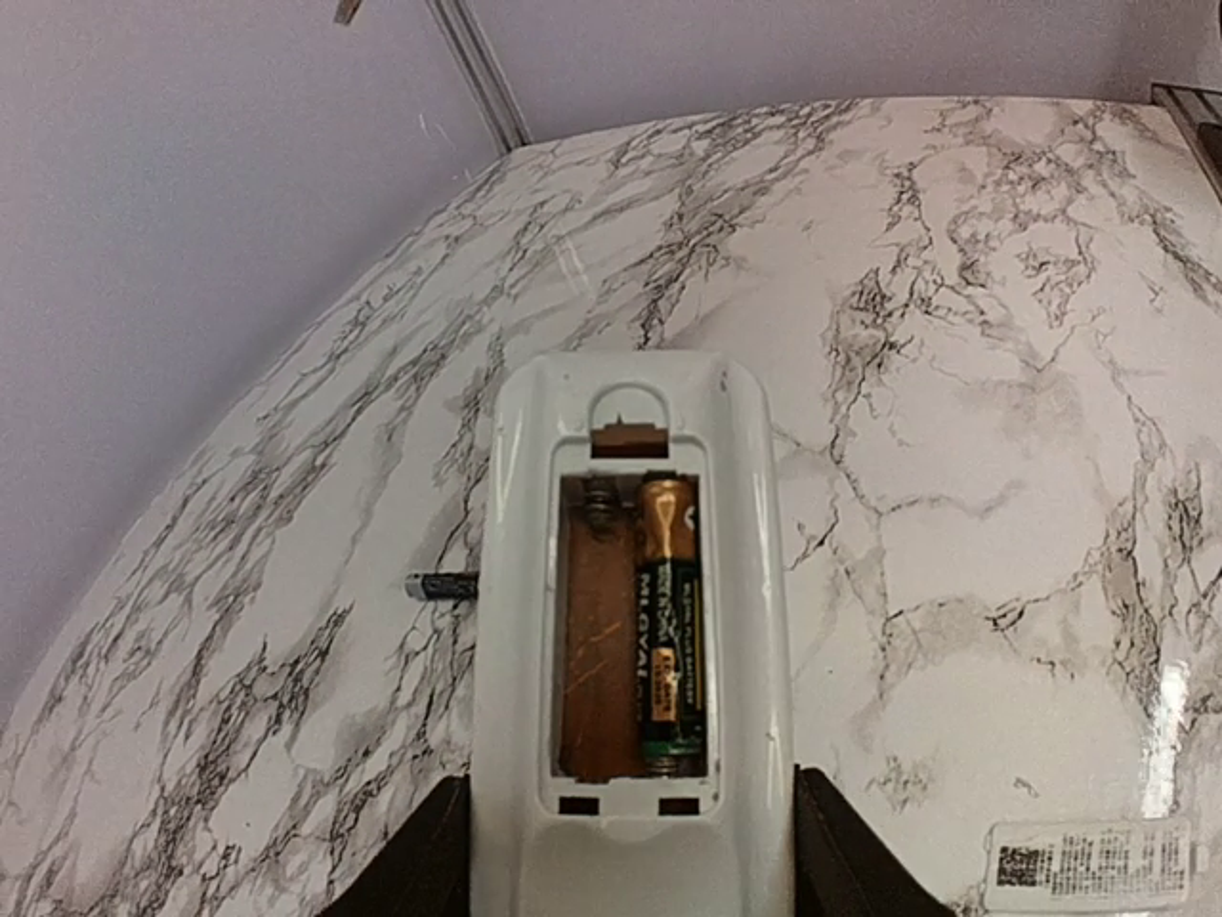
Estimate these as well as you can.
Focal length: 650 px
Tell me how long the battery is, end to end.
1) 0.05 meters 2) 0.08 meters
1

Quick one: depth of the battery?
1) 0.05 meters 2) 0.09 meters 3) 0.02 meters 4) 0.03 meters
2

